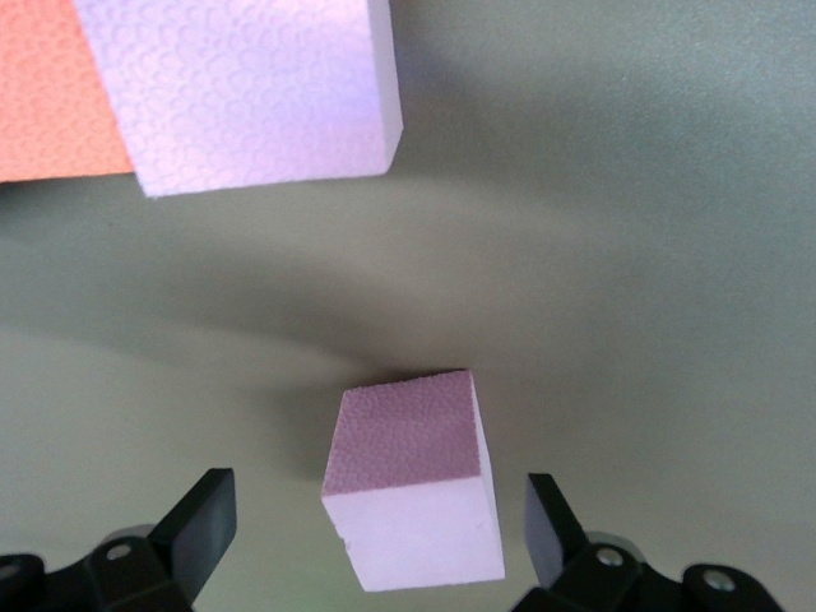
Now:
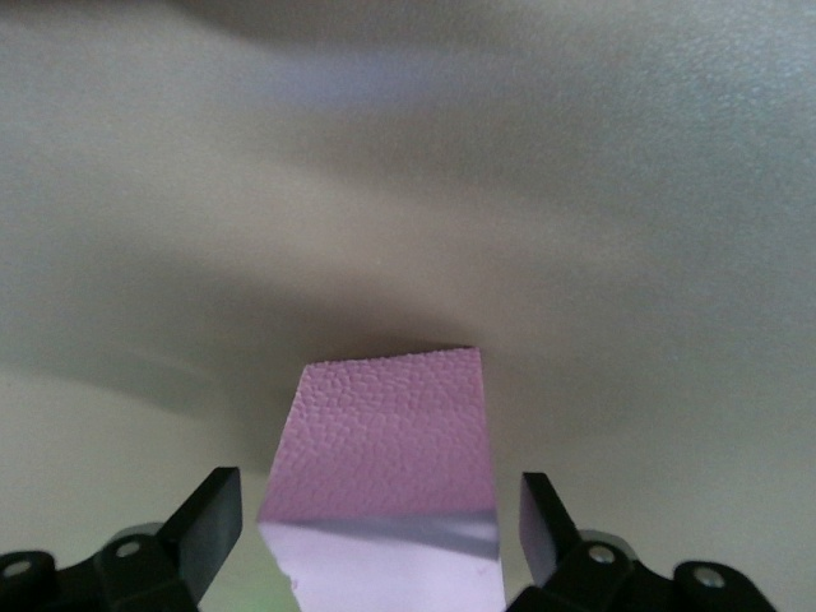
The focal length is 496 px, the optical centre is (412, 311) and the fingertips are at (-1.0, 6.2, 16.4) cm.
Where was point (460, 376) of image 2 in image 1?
[457, 391]
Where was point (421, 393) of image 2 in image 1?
[429, 404]
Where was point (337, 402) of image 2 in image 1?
[370, 415]
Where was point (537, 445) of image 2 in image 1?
[528, 441]
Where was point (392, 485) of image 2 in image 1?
[411, 467]
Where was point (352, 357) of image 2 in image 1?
[378, 382]
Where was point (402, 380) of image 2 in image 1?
[415, 396]
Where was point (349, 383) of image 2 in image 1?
[378, 401]
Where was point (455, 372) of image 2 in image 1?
[454, 388]
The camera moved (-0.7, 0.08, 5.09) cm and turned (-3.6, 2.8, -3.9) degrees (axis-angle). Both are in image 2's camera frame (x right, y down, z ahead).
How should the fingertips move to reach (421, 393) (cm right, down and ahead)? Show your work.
Same point in image 1: (429, 404)
Lens distortion: small, but the shift is too small to rely on once the turn is undone
Depth by eye: about 14.8 cm
Right of the camera = (x - centre x) * depth / focal length = (421 - 412) * 14.8 / 496 = 0.3 cm
Down from the camera = (y - centre y) * depth / focal length = (393 - 311) * 14.8 / 496 = 2.4 cm
From the fingertips = (right, down, depth) - fingertips = (0.3, 2.4, 14.8) - (-1.0, 6.2, 16.4) = (1.3, -3.8, -1.6) cm
Between the fingers? no
